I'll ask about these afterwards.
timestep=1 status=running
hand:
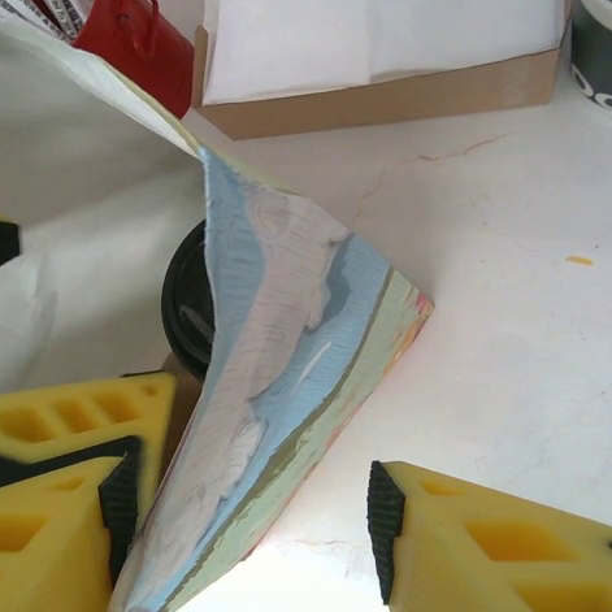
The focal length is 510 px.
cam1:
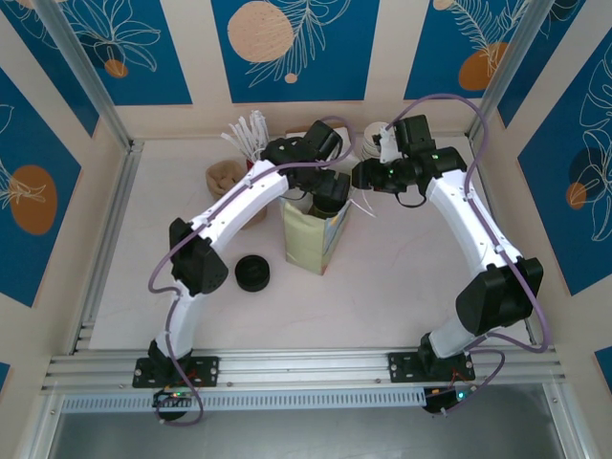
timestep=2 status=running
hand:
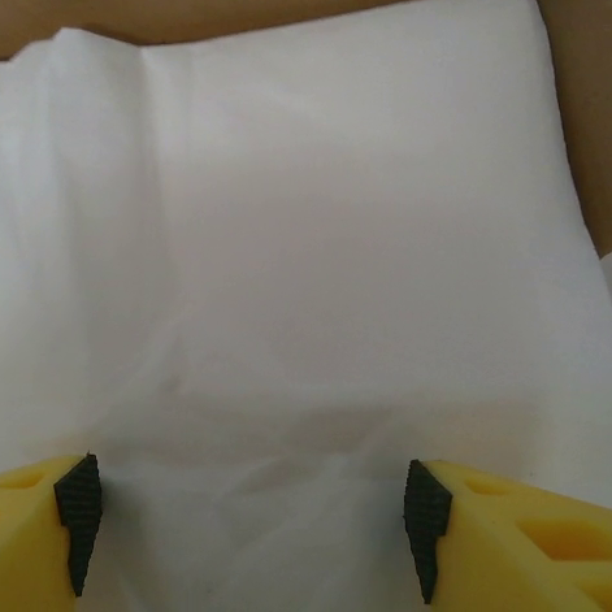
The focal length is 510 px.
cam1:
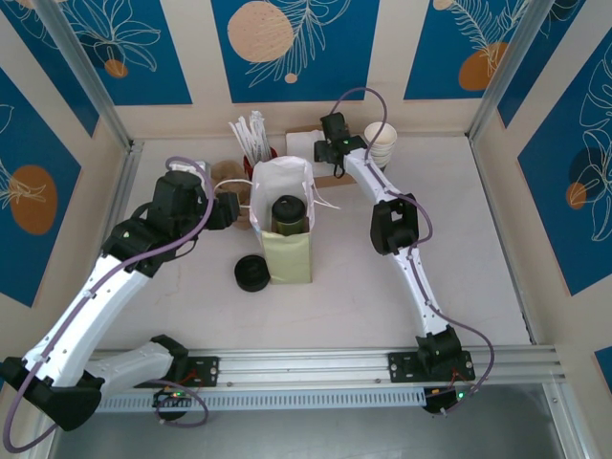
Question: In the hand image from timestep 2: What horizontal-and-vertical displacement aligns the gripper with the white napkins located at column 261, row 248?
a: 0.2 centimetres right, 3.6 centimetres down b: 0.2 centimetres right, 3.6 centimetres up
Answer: b: 0.2 centimetres right, 3.6 centimetres up

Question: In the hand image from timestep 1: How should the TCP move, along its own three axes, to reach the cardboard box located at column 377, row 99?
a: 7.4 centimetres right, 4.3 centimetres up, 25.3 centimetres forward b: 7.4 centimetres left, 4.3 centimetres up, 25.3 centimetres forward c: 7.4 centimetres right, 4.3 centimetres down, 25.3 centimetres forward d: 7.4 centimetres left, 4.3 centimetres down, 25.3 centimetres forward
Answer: a: 7.4 centimetres right, 4.3 centimetres up, 25.3 centimetres forward

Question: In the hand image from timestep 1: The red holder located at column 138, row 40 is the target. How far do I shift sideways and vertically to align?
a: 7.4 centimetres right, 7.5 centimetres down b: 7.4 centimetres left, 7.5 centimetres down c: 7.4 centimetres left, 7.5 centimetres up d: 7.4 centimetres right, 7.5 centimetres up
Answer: c: 7.4 centimetres left, 7.5 centimetres up

